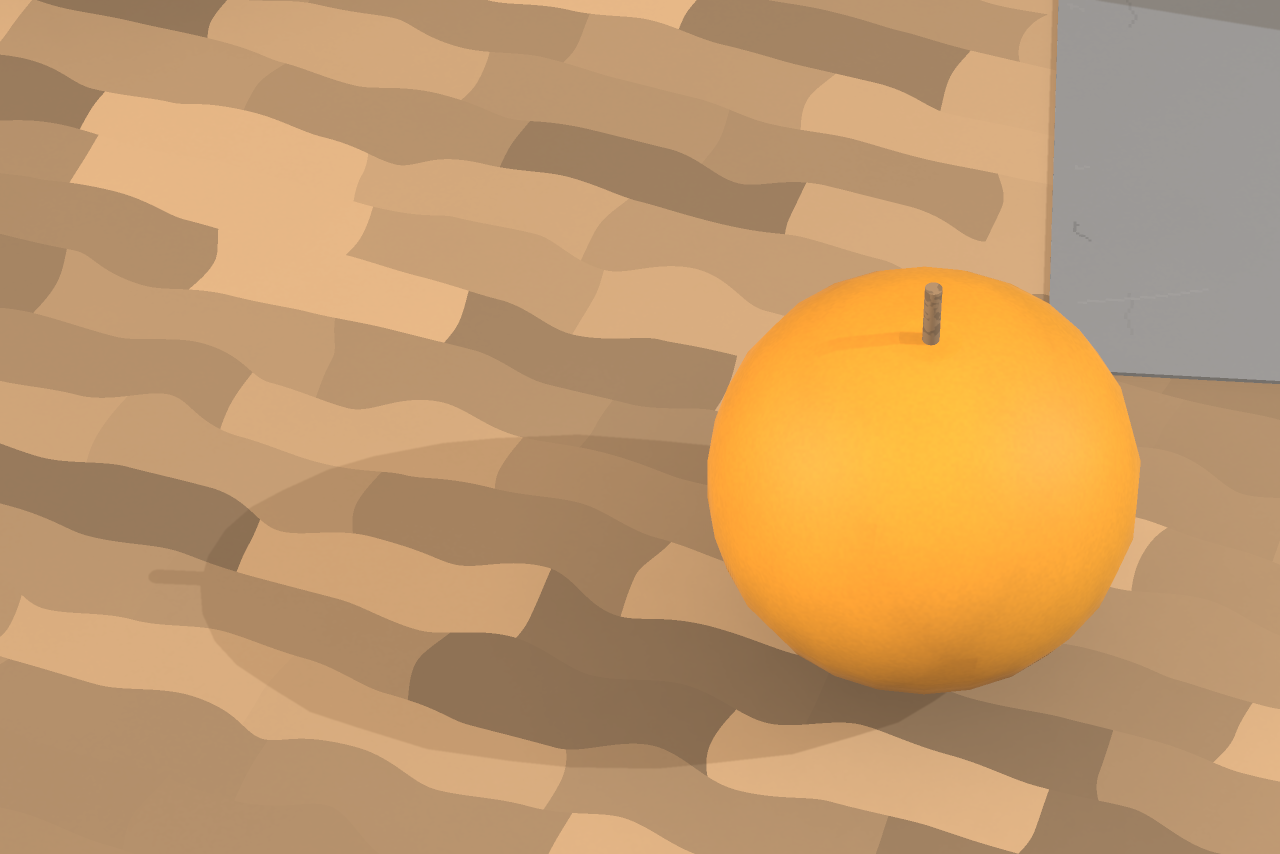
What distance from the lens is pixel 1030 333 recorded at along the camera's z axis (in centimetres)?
67.7

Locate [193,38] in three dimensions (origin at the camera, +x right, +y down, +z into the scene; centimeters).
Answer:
(-7.7, -6.7, 80.6)

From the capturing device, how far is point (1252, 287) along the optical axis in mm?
762

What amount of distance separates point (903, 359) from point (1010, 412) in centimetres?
1.7

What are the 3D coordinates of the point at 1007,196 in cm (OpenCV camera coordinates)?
(6.1, -3.8, 77.8)

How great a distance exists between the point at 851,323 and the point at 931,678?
53 mm

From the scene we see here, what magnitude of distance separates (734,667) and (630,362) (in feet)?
0.22

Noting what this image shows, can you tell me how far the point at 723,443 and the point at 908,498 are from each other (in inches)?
1.34

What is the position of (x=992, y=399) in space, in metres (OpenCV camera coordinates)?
(0.050, -0.004, 0.667)

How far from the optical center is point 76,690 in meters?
0.70

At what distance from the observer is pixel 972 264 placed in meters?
0.77

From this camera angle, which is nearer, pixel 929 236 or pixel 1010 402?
pixel 1010 402

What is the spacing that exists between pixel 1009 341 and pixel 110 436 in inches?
6.01

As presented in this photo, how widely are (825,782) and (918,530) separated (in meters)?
0.05

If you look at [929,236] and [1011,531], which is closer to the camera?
[1011,531]

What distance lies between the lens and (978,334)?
67.4cm

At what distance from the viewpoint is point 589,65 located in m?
0.80

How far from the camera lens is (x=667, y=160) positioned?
785 millimetres

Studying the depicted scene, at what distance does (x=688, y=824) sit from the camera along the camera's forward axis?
2.253 ft

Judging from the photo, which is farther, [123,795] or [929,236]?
[929,236]

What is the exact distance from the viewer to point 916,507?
0.66 m
